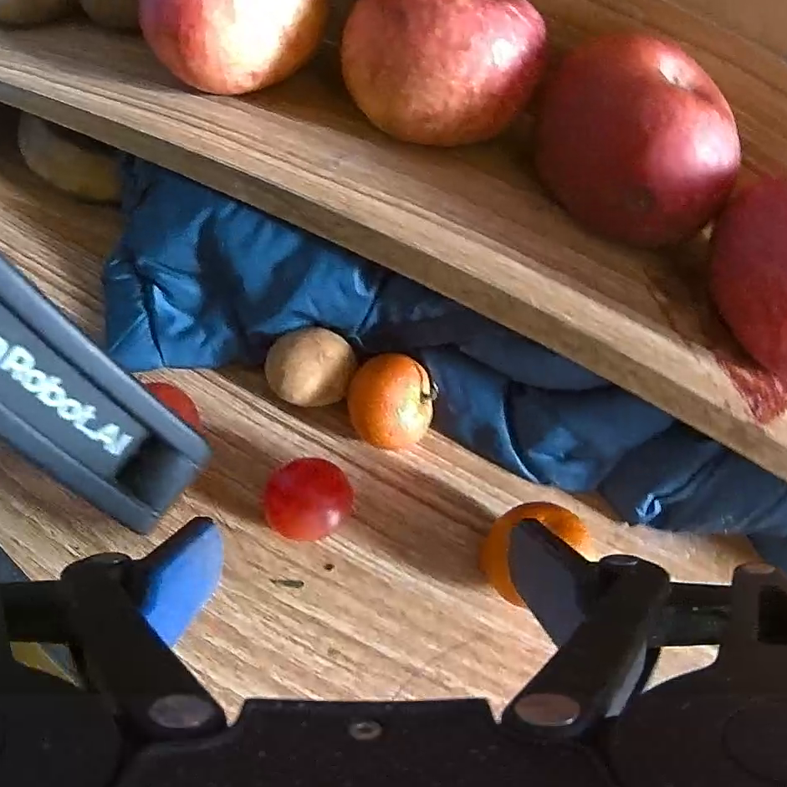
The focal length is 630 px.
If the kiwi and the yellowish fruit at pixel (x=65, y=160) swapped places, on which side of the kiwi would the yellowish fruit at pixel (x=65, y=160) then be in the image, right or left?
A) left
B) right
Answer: B)
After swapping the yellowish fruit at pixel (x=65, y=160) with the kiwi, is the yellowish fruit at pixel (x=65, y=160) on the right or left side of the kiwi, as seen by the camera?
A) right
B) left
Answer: A)
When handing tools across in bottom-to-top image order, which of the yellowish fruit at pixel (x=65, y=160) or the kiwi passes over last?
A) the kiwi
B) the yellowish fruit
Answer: B)
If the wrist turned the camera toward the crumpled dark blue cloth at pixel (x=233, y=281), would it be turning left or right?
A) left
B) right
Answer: A)
